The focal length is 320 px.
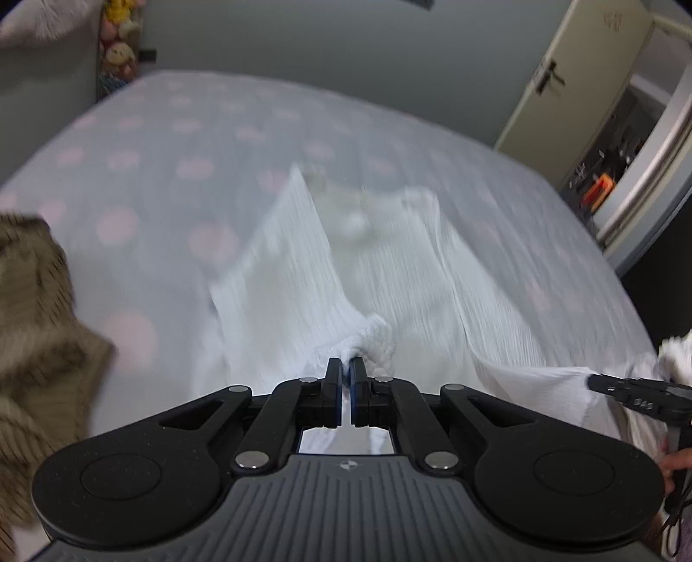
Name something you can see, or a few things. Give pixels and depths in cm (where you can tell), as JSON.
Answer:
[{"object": "brown ribbed garment", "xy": [39, 311]}, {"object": "door", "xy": [562, 87], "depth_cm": 133.3}, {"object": "white crinkled garment", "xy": [389, 268], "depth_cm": 47.8}]

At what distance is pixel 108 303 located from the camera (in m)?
0.29

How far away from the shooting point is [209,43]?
1251 mm

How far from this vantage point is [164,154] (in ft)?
1.60

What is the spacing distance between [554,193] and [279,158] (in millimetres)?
1156

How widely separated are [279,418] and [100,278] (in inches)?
14.17

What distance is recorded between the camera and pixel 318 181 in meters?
0.57

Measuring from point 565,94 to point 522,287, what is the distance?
1.73m

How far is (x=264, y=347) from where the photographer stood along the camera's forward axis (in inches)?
13.06

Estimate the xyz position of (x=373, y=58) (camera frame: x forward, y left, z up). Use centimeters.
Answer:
(140.8, -13.1, 124.4)

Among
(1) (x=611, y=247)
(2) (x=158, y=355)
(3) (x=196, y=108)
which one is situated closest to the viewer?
(2) (x=158, y=355)

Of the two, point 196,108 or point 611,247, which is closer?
point 196,108

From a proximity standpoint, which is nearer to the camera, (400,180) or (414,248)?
(414,248)

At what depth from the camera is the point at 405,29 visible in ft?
4.19

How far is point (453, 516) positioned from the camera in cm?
4.4

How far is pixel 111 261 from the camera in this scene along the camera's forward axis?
323 mm

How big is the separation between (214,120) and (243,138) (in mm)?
115

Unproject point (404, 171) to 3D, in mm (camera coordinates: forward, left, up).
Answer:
(712, -129, 278)
